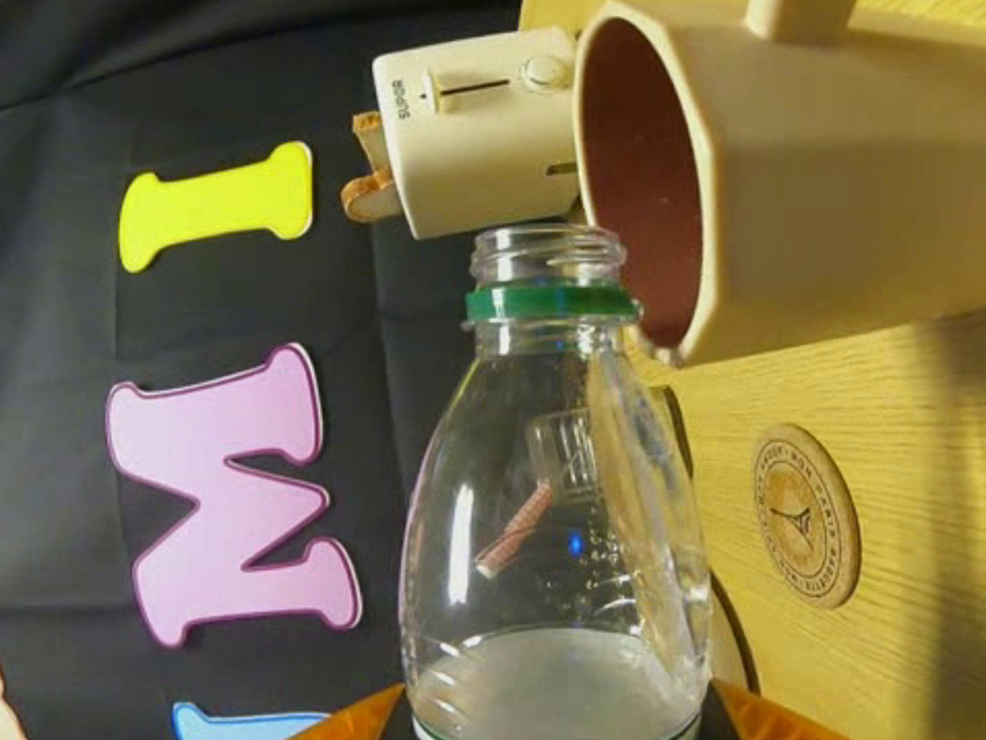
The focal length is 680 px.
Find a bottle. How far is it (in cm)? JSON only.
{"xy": [557, 563], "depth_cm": 10.8}
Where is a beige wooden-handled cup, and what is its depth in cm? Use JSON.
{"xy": [842, 170], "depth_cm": 9.8}
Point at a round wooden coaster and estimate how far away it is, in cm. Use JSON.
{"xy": [805, 507], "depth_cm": 31.3}
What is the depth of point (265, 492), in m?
0.686
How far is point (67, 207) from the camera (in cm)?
73.5
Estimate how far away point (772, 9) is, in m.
0.087
